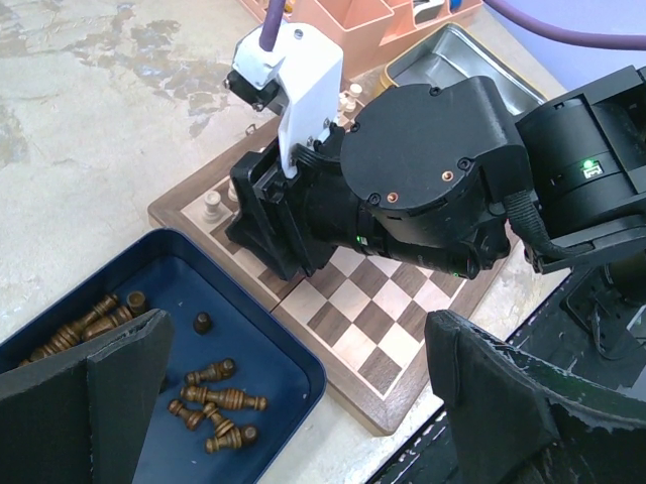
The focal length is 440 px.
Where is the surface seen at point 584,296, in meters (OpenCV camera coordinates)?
(0.303, 0.064, 0.496)

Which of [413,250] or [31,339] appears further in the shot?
[31,339]

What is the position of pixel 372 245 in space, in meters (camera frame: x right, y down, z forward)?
(0.030, 0.002, 0.257)

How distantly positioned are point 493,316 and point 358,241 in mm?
270

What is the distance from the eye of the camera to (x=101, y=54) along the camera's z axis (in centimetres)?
46.7

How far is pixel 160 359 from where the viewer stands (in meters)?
0.136

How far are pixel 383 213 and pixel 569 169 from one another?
3.88 inches

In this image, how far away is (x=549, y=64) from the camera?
0.737 meters

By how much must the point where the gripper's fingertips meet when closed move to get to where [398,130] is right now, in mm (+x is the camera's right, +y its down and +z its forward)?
(37, -71, 26)

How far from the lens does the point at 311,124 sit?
0.245m

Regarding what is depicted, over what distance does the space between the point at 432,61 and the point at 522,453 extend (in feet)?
2.042

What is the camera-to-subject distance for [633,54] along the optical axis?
648mm

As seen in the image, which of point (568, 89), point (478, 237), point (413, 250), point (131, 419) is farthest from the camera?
point (568, 89)

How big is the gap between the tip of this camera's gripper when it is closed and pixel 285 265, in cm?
16.2

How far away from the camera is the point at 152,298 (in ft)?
1.206

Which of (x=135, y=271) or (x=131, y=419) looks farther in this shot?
(x=135, y=271)

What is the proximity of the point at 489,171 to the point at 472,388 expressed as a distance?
0.300 feet

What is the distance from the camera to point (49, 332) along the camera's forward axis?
31.2 centimetres

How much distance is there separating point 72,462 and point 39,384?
2.0 cm

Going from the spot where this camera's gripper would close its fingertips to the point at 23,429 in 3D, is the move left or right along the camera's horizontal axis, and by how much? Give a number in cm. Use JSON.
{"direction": "left", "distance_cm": 4.5}

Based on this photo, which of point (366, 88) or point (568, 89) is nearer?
point (366, 88)

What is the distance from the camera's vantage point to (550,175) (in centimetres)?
20.8

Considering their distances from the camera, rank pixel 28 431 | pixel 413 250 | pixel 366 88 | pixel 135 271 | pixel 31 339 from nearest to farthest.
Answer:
pixel 28 431
pixel 413 250
pixel 31 339
pixel 135 271
pixel 366 88

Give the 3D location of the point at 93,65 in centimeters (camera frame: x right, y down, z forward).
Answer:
(-24.3, -18.7, 45.8)

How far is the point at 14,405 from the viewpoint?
0.235 ft

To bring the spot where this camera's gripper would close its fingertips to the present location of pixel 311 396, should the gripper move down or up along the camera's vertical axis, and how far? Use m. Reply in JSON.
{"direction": "down", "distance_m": 0.099}

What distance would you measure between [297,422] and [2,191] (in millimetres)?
319
